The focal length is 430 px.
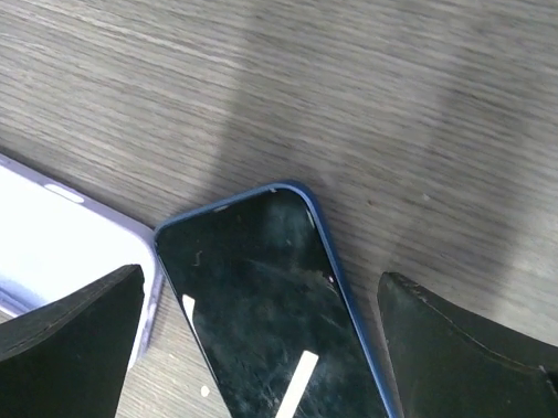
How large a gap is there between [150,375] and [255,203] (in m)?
0.111

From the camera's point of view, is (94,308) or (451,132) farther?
(451,132)

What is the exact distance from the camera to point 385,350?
16.0 centimetres

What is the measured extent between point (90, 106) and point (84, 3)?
0.038 m

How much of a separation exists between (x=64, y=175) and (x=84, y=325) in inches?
4.41

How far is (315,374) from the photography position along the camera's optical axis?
6.43 inches

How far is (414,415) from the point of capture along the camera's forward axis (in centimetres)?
11.1

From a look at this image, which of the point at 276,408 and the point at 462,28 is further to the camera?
the point at 276,408

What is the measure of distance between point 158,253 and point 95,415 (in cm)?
7.9

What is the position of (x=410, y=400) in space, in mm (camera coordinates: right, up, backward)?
(36, -52, -115)

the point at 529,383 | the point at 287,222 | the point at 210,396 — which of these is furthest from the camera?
the point at 210,396

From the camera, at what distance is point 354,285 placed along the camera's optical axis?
0.516 feet

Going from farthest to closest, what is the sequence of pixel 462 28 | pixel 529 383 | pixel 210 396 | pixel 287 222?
pixel 210 396
pixel 287 222
pixel 462 28
pixel 529 383

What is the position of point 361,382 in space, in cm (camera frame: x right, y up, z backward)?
(3.1, -6.4, -15.7)

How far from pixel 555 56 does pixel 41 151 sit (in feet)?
0.640

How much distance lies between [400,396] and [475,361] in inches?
1.96

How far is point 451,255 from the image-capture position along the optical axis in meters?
0.143

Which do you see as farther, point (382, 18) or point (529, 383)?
point (382, 18)

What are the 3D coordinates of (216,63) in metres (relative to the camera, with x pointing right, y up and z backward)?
(-0.022, 0.051, -0.153)

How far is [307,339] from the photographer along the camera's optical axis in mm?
160

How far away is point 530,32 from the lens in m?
0.120

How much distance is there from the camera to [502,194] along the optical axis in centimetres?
13.3

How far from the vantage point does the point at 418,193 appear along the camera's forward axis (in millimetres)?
141
